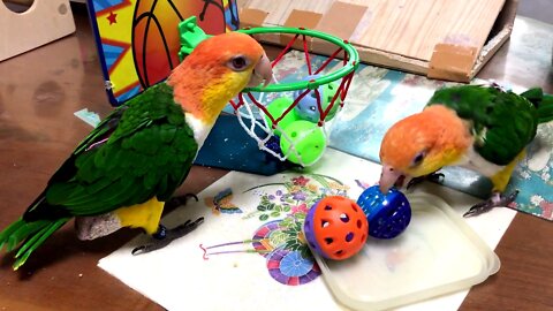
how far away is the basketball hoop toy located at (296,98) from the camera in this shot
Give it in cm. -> Around 67.3 cm.
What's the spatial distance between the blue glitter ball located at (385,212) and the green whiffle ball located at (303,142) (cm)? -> Around 9.9 cm.
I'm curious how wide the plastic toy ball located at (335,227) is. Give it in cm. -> Around 4.3 cm.
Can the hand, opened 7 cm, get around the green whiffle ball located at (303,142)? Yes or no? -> Yes.
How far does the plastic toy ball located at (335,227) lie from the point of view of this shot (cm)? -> Around 57.2 cm.
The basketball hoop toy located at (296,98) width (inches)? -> Around 5.5 in.
